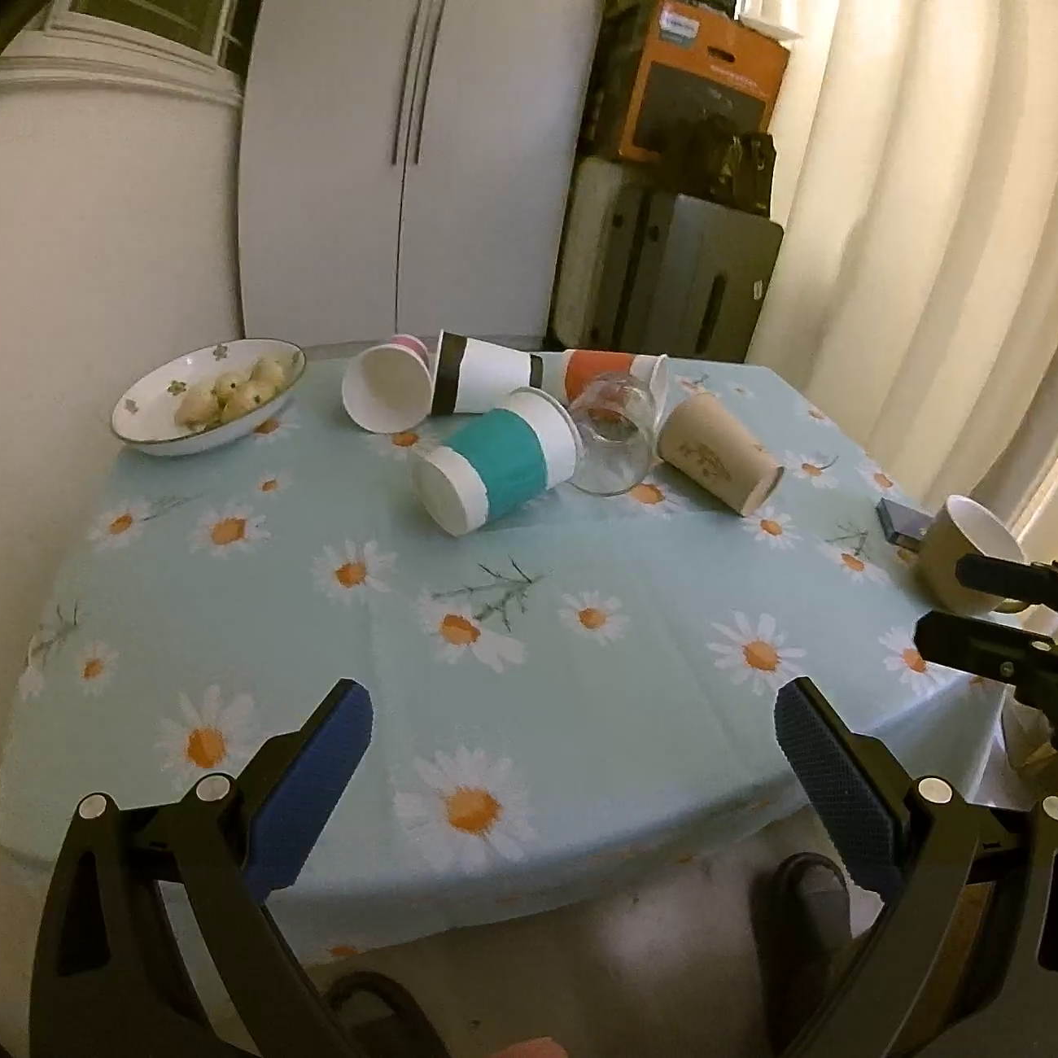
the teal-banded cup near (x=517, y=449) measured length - 10.8 cm.
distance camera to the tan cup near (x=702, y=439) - 36.5 cm.
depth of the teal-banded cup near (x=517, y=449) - 29.9 cm.
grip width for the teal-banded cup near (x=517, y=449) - 6.0 cm.
